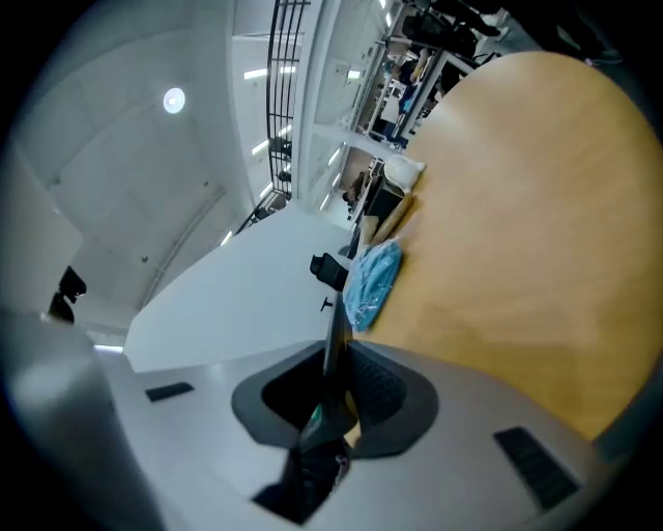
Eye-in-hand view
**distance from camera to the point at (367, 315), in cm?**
25.8 cm

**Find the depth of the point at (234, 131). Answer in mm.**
2721 mm

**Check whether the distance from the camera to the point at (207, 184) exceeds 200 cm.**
Yes

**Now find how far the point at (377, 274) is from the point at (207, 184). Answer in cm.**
476.2 cm

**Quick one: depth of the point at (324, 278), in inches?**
81.5 in

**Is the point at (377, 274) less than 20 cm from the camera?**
No

